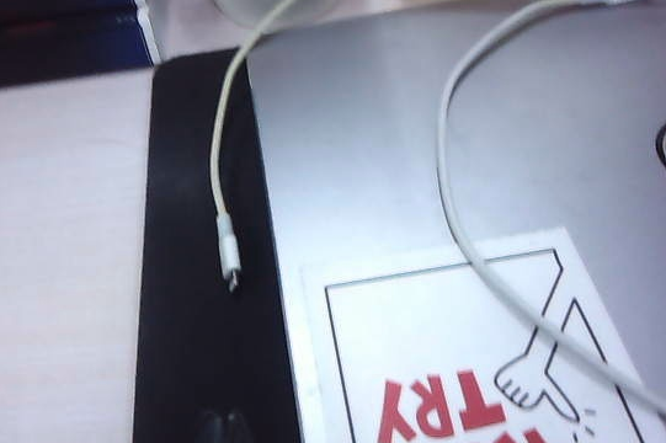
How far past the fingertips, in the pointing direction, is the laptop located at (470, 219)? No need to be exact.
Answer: ~11 cm
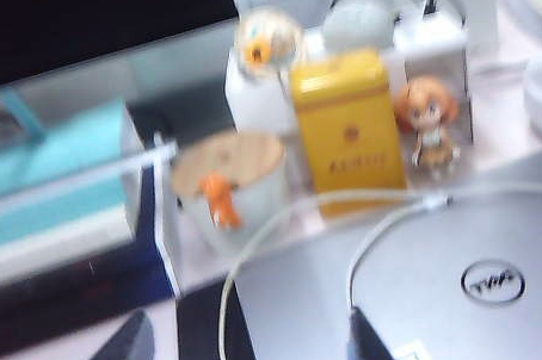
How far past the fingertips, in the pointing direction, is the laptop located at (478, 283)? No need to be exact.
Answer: ~19 cm
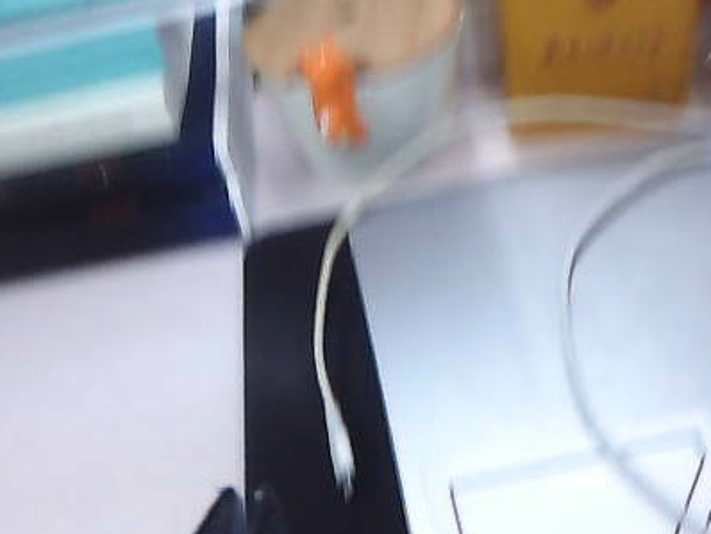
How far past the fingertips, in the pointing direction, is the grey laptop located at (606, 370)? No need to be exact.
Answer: ~14 cm
